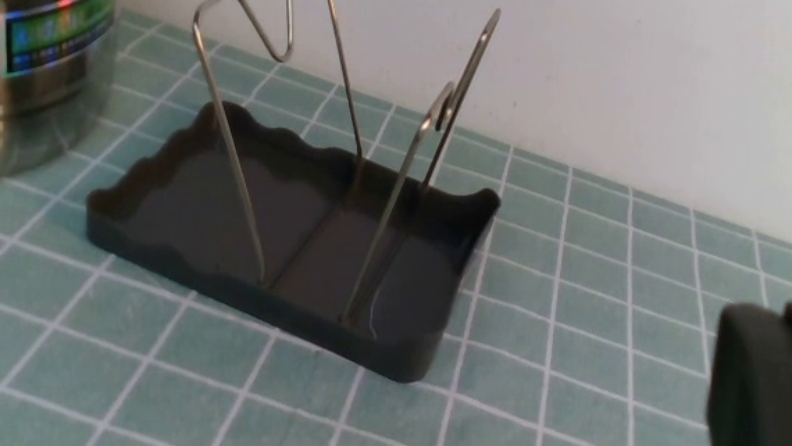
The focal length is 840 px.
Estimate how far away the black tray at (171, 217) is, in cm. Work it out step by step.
Actual span ≈ 19.7 cm
Edges: (151, 158), (455, 290)
Apparent span = √((455 - 151)² + (290 - 158)²) = 331 px
Depth = focal length · actual span / apparent span = 840 · 19.7 / 331 = 50.0 cm
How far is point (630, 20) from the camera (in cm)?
58.0
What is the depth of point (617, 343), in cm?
49.3
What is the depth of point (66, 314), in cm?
40.4
